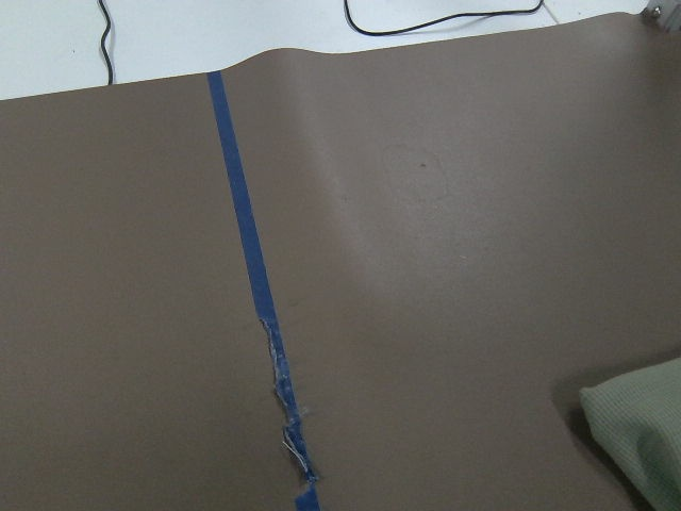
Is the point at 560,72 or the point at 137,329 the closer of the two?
the point at 137,329

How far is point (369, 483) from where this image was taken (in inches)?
9.11

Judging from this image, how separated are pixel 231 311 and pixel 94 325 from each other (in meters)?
0.071

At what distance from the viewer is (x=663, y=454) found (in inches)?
9.13

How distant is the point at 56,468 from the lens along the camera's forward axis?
227mm

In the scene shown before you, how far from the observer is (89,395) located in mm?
244

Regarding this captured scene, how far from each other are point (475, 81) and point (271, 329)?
0.244 m

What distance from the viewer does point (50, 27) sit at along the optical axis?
20.59 inches

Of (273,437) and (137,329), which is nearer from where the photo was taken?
(273,437)

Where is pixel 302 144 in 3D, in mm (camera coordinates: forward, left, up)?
(331, 26, 76)

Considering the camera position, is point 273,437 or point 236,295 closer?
point 273,437

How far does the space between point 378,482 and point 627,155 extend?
0.909ft

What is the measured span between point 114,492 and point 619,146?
14.67 inches

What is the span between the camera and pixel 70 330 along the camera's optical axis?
0.259 meters

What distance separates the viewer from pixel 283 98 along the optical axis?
350 mm

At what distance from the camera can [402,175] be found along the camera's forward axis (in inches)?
12.73

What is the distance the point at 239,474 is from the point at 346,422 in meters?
0.055

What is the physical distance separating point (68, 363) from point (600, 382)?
27.6 centimetres

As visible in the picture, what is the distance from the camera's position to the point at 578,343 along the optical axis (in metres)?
0.272

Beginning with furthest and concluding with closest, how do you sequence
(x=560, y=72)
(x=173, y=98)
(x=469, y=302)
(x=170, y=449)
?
(x=560, y=72) > (x=173, y=98) > (x=469, y=302) > (x=170, y=449)

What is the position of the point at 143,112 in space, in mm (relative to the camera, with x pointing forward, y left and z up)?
(336, 134, 99)

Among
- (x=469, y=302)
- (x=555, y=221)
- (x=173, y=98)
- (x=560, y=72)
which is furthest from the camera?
(x=560, y=72)

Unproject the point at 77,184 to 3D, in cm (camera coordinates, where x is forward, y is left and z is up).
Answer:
(30.4, 16.2, 4.5)
